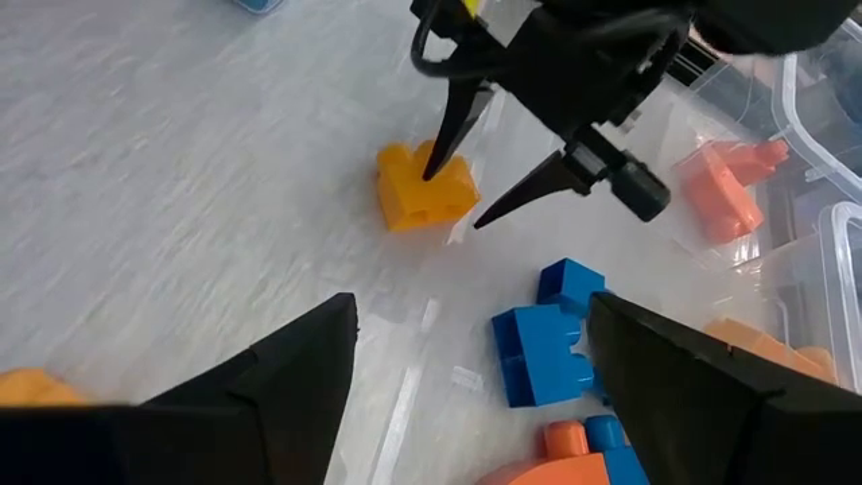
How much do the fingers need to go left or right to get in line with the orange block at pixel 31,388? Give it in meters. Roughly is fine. 0.19 meters to the left
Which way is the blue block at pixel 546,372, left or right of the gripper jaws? Right
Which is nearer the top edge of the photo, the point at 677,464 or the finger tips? The finger tips
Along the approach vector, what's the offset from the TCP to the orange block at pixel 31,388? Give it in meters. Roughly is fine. 0.06 meters
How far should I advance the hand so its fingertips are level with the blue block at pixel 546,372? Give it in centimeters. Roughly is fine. 14 centimeters
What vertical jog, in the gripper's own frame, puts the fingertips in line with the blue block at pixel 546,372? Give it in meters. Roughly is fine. 0.12 meters down
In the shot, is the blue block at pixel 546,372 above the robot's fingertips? No
